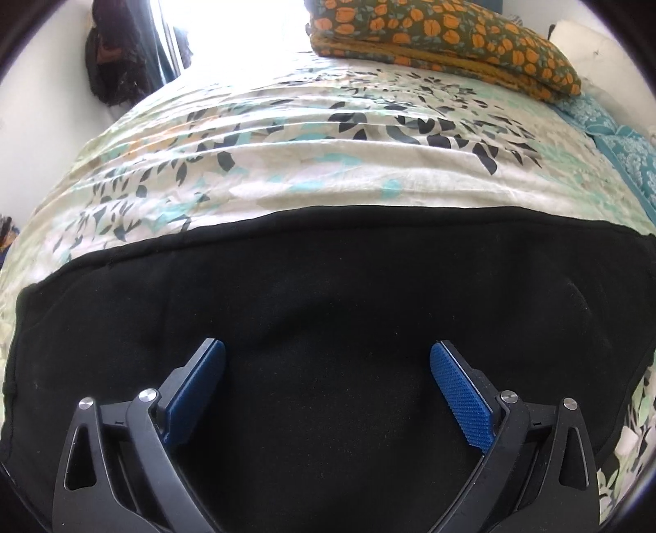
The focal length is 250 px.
closest to cam between the spot at pixel 417,446 and the spot at pixel 535,336?
=> spot at pixel 417,446
How far is the spot at pixel 145,234 from the spot at pixel 535,336? I need it in mm. Number only.
=> 265
Which one is closer up, the spot at pixel 217,306 or the spot at pixel 196,182?
=> spot at pixel 217,306
What depth would a depth sensor at the camera report for the spot at pixel 319,331? I need it in mm. Number only.
=> 110
